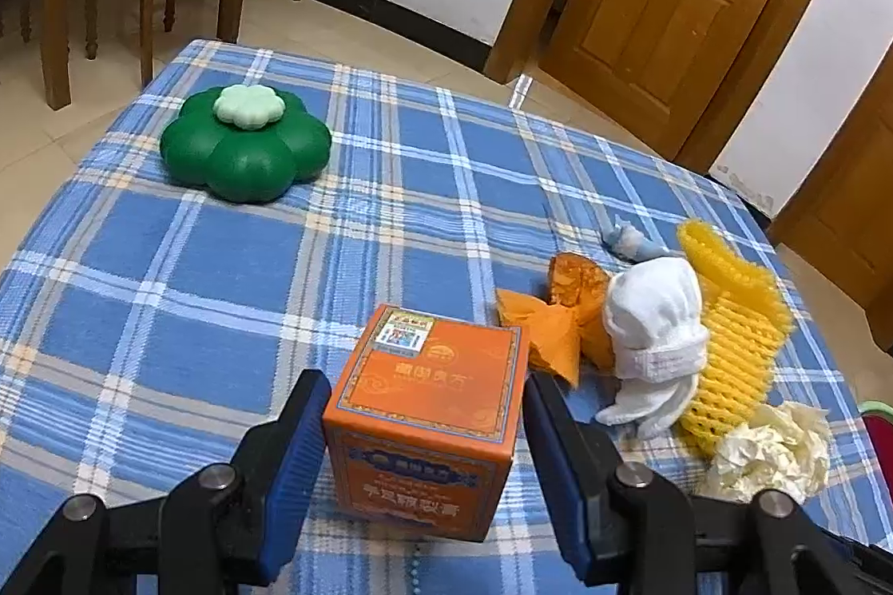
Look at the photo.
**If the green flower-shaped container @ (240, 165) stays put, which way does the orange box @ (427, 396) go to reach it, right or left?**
left

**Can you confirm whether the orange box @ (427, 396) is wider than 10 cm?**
Nope

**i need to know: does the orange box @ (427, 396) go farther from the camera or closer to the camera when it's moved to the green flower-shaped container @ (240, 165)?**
farther

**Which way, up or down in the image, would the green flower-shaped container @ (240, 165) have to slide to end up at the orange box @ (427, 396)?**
down

